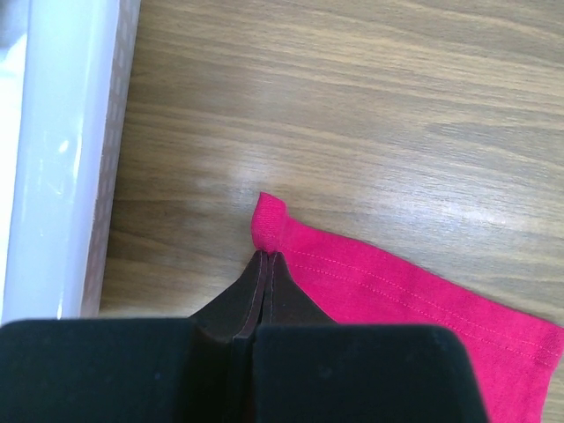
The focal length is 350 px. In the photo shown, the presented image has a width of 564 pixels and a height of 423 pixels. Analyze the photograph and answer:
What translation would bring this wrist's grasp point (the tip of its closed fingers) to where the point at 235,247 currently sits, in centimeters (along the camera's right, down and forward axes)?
(-1.9, -0.2, 3.1)

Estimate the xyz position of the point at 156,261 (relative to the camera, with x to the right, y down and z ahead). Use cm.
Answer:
(-6.8, 2.4, 18.2)

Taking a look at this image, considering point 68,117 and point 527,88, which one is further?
point 527,88

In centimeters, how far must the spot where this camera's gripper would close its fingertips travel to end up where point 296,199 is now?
4.0

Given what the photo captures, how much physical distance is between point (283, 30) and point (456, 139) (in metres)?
0.100

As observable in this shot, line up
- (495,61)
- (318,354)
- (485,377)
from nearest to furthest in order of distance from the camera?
(318,354) → (495,61) → (485,377)

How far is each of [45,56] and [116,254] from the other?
134mm

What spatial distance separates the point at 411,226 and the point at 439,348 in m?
0.153

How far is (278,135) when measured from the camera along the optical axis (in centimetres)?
17.1

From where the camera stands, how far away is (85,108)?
0.226 ft

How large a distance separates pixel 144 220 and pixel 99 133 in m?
0.114

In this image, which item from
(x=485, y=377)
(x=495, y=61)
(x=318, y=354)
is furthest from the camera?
(x=485, y=377)

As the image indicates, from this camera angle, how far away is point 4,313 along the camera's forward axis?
76mm

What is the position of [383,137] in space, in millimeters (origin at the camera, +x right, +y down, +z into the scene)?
(49, -38, 170)

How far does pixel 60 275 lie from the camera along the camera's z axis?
7.4cm

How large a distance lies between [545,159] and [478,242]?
52 mm

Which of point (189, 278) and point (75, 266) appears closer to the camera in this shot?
point (75, 266)

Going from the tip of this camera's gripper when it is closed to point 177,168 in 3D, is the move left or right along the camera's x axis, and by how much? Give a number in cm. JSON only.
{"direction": "left", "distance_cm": 4.8}

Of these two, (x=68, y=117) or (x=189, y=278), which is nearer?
(x=68, y=117)

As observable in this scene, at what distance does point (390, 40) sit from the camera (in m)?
0.163

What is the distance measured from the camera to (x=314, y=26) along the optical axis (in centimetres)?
16.3

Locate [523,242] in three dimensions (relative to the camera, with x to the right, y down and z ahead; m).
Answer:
(0.124, 0.014, 0.177)

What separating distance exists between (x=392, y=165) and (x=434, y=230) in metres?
0.040

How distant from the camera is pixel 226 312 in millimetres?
82

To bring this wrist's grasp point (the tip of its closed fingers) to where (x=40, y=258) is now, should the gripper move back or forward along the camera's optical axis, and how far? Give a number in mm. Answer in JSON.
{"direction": "back", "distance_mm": 76}

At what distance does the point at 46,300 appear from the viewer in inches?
2.96

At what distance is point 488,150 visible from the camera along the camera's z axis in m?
0.170
